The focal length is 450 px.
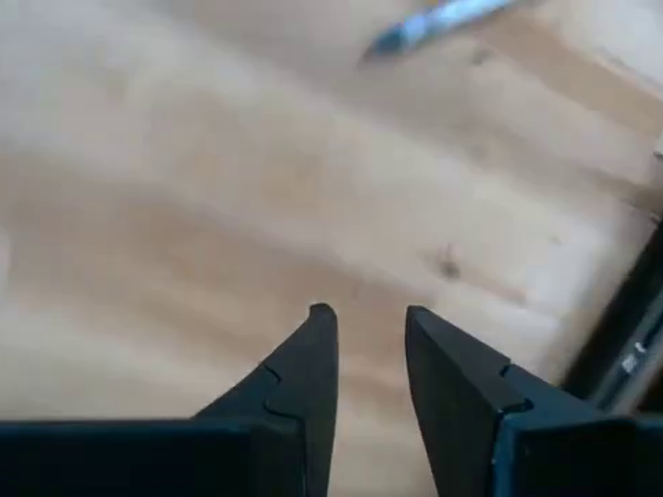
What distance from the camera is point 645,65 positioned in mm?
186

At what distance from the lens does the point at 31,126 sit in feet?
0.51

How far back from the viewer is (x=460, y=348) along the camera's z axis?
8.0 cm

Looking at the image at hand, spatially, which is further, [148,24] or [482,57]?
[482,57]

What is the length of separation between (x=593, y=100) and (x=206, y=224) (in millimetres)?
169

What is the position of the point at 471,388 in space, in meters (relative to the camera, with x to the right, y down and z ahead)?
(0.021, 0.021, 0.067)

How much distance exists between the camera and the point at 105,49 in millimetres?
153

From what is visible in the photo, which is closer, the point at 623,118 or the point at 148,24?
the point at 148,24

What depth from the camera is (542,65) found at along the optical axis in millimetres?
179

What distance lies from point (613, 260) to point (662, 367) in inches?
2.49

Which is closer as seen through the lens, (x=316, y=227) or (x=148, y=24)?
(x=148, y=24)

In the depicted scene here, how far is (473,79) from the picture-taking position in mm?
176

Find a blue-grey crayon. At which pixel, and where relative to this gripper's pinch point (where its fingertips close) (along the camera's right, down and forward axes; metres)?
[439, 22], offset (0.029, -0.103, 0.057)

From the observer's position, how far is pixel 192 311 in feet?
0.62

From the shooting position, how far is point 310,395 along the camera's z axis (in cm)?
6.4

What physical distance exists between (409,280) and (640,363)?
126 mm

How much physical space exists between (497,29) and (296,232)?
0.11 meters

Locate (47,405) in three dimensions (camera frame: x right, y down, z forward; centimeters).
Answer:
(-12.0, 6.6, 19.0)
